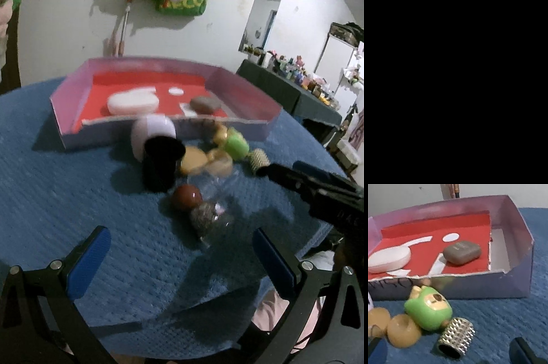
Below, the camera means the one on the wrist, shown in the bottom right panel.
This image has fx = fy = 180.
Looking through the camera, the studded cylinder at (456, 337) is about 14.7cm away.
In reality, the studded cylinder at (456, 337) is 2.6cm wide.
